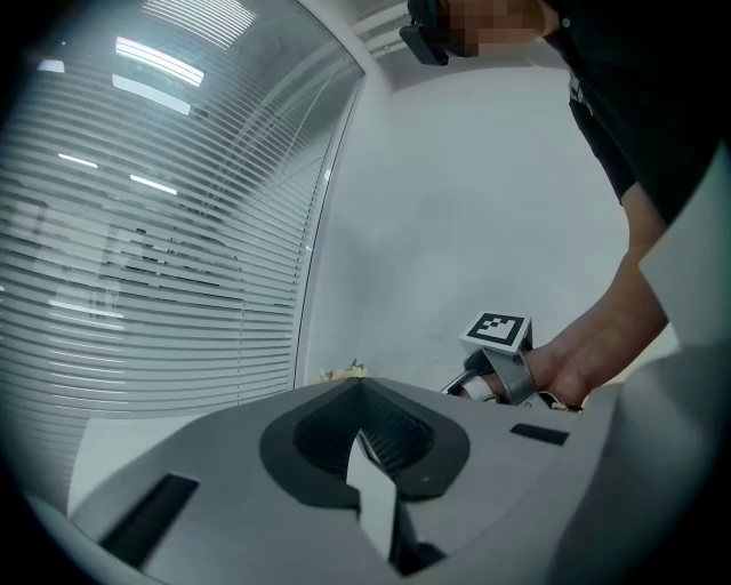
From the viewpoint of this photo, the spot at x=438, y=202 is 56 cm away.
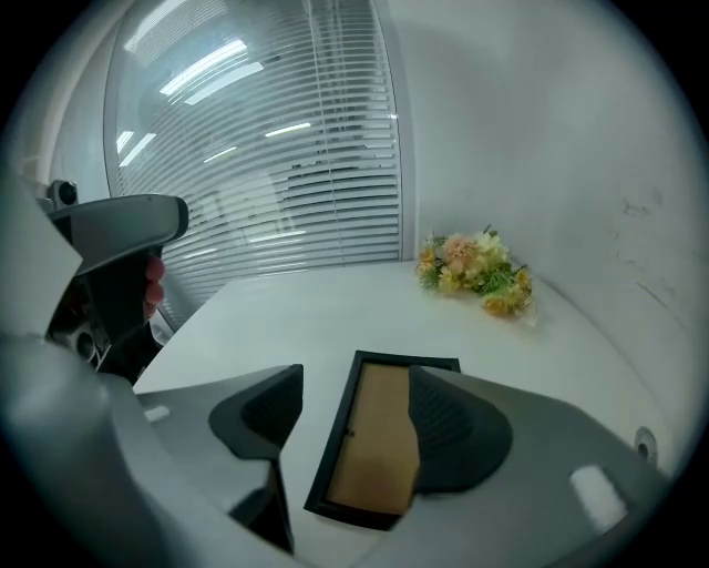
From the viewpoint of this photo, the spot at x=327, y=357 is 20 cm away.
